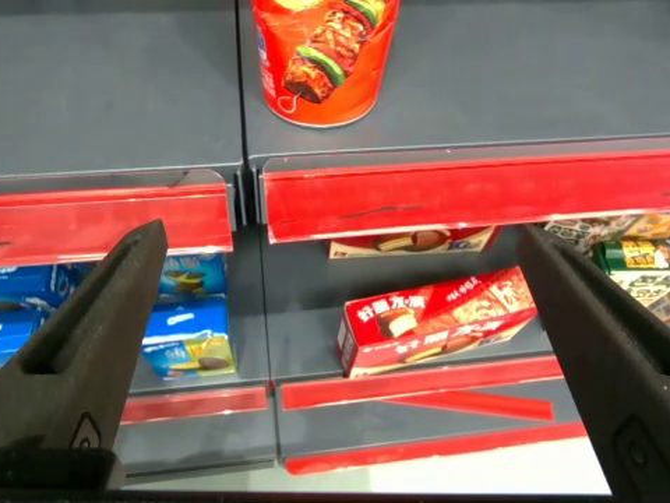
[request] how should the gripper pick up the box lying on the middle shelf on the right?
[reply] grip it gently across its narrow sides so the cardboard doesn't get crushed.
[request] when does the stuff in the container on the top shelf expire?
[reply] can't tell from the photo
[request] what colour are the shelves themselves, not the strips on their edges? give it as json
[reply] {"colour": "dark grey"}
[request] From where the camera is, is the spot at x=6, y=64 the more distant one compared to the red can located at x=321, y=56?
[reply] yes
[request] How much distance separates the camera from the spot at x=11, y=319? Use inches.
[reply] 17.9
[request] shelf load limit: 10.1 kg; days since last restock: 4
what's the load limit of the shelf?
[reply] 10.1 kg
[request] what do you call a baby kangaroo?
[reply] a joey
